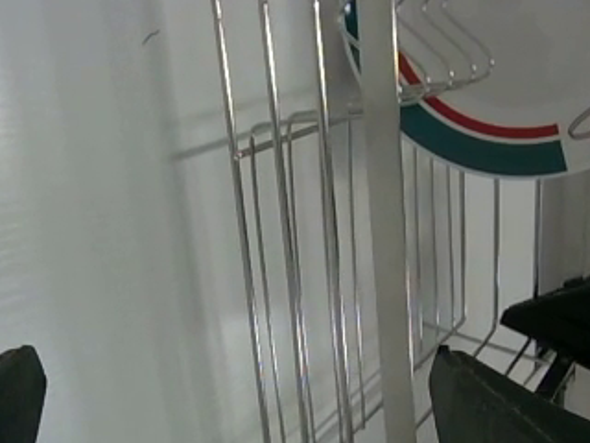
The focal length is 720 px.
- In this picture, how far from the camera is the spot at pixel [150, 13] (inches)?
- Approx. 12.0 in.
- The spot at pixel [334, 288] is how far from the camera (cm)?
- Approx. 43.6 cm.
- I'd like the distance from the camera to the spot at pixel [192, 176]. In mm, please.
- Approx. 333 mm.
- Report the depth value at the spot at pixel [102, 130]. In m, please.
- Approx. 0.285 m.
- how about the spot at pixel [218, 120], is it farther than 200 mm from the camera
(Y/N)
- Y.
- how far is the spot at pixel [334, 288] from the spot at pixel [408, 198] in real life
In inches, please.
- Approx. 5.1 in.
